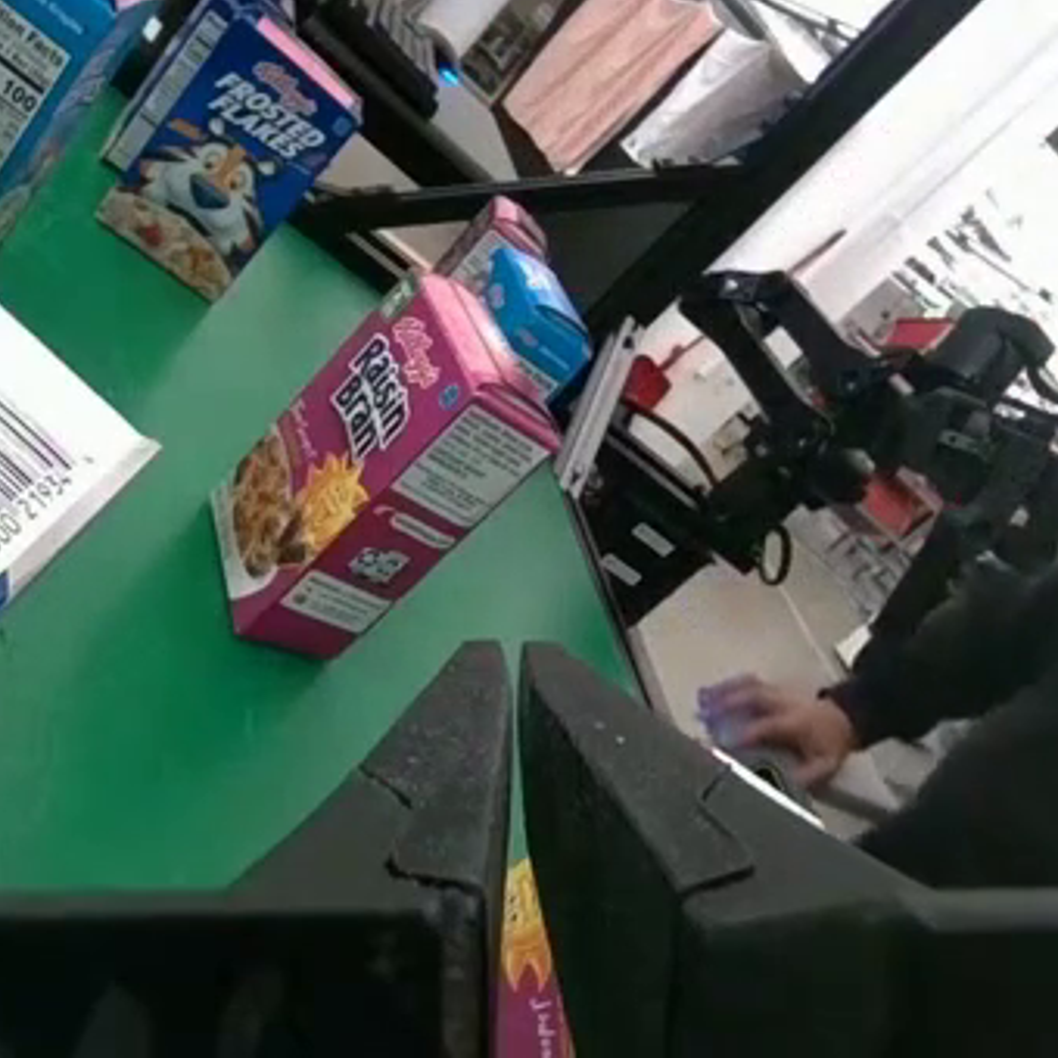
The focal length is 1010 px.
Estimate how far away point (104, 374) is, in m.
0.398
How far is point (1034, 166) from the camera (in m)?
3.817
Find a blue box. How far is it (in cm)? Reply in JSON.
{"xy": [527, 300], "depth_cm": 44.8}
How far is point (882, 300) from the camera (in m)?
4.177
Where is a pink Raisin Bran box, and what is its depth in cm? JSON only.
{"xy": [409, 437], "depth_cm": 30.7}
